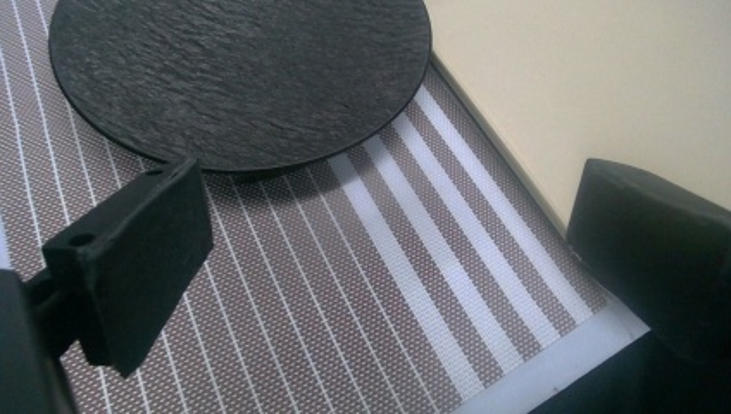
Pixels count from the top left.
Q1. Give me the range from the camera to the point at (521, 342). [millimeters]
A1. Approx. 174 millimeters

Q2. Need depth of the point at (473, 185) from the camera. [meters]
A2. Approx. 0.208 meters

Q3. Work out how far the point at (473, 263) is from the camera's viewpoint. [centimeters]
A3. Approx. 18.9 centimeters

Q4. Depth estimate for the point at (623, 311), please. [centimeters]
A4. Approx. 18.7 centimeters

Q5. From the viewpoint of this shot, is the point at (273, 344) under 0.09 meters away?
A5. No

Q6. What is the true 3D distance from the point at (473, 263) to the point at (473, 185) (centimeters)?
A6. Approx. 4.5 centimeters

